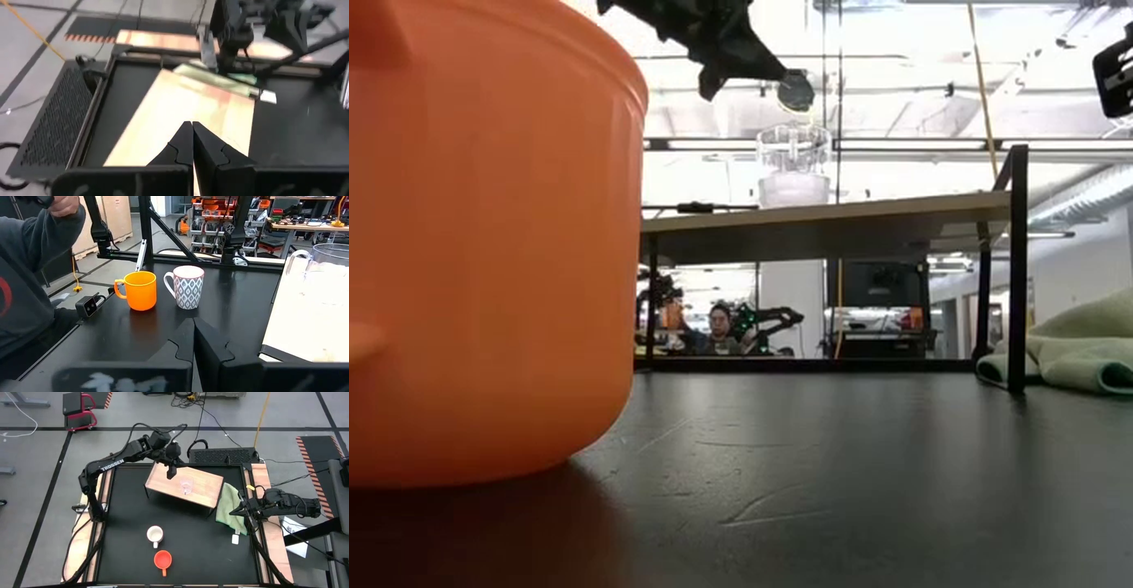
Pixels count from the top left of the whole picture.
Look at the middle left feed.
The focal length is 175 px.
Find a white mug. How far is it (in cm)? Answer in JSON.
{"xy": [187, 286], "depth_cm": 44.7}
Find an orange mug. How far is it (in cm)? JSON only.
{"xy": [138, 290], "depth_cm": 44.5}
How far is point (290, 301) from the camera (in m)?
0.27
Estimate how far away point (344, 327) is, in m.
0.22
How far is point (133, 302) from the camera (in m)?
0.47
